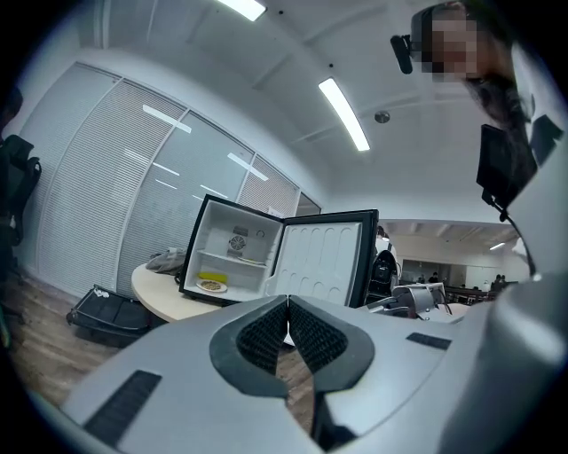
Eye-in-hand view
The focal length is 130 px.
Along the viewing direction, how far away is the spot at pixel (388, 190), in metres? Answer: 2.208 metres.
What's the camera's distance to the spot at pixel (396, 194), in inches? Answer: 81.8 inches.
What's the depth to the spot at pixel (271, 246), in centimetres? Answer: 69.8 centimetres.
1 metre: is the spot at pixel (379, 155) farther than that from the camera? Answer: Yes.
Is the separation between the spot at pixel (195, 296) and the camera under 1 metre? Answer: Yes.
